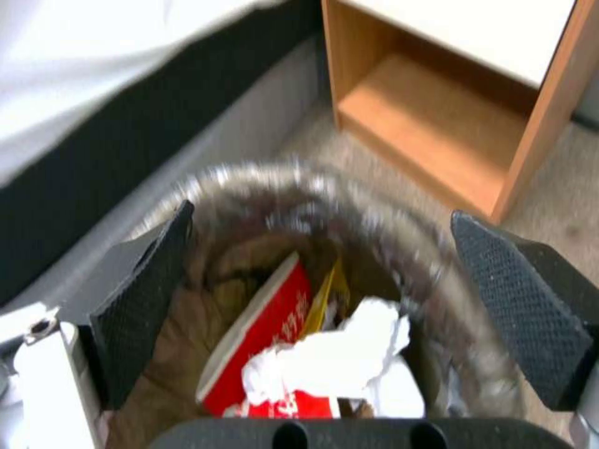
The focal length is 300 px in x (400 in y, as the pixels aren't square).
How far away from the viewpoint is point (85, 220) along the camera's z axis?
0.421m

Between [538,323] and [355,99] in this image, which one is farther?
[355,99]

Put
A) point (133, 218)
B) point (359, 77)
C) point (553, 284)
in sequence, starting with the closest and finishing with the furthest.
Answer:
point (553, 284), point (133, 218), point (359, 77)

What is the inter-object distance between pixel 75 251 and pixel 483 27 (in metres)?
0.587

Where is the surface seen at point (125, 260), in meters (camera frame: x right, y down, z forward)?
(-0.051, 0.008, 0.089)

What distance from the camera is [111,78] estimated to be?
0.361m

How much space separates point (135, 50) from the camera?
0.374 meters

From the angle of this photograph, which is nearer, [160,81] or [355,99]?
[160,81]

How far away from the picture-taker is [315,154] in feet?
2.200

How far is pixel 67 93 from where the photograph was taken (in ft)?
1.093

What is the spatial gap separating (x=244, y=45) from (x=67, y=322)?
0.481 metres

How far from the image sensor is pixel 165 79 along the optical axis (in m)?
0.417

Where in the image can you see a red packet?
(262, 330)

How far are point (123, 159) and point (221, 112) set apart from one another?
162 mm

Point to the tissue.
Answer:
(336, 362)

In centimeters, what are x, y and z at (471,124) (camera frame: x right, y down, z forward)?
(32.3, -14.1, 57.2)

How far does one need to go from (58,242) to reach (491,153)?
0.687 meters

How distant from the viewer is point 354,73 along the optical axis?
25.09 inches

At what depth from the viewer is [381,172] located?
625 millimetres
